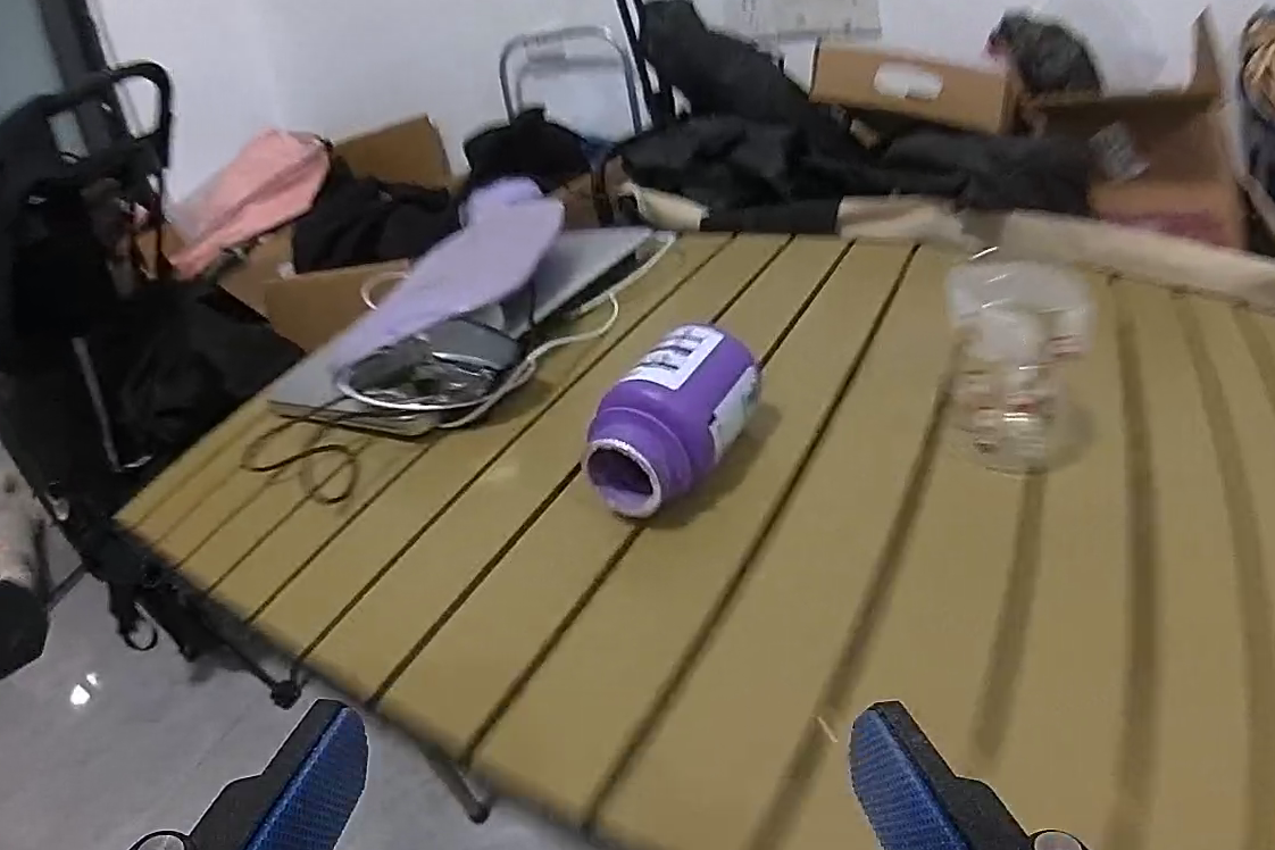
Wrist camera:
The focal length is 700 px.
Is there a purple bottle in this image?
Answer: Yes
